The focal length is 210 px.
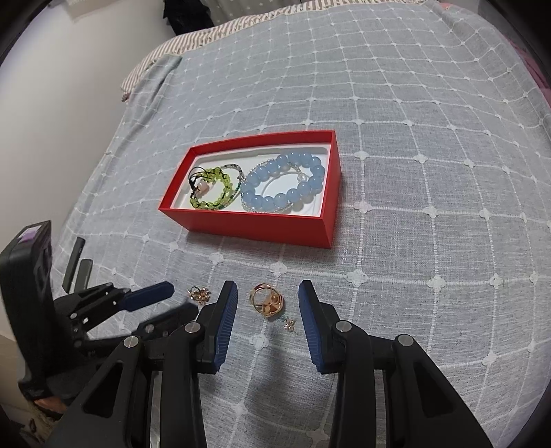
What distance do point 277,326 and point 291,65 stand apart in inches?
21.75

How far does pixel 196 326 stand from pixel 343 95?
14.92 inches

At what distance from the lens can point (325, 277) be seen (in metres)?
0.18

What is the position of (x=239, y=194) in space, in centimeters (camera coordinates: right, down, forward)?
(-3.0, -3.8, 20.8)

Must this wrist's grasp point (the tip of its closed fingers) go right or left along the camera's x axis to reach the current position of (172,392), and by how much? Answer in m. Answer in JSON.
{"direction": "left", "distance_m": 0.030}

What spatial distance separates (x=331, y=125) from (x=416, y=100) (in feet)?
0.56

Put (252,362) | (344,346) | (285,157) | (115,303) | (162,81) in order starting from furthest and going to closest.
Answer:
(162,81) > (285,157) > (252,362) > (115,303) > (344,346)

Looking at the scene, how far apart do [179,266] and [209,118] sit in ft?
1.07

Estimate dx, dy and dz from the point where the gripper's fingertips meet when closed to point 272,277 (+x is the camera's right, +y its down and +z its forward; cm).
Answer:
(0.2, 0.6, 6.7)

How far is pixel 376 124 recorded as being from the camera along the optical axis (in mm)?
237

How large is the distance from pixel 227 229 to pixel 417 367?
0.654 feet

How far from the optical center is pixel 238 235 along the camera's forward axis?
22.2 cm

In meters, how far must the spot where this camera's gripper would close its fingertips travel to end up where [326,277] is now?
0.07

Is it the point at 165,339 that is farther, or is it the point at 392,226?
the point at 392,226

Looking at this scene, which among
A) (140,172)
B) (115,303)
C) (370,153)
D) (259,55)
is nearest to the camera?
(115,303)

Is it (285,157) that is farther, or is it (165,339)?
(285,157)

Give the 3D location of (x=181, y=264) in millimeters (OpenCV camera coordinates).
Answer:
(-108, 38, 243)

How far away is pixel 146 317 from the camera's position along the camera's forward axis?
0.23m

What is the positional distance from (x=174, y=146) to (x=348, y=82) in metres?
0.38

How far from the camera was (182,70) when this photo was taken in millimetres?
611

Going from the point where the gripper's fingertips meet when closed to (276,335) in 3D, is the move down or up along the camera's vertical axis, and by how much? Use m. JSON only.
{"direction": "down", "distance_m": 0.053}

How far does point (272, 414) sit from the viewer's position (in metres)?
0.13

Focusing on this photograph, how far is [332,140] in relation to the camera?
0.17 meters

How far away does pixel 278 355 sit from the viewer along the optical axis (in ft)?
0.53

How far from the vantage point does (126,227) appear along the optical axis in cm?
33.3

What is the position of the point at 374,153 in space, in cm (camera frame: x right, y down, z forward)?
(12.5, -9.5, 21.8)
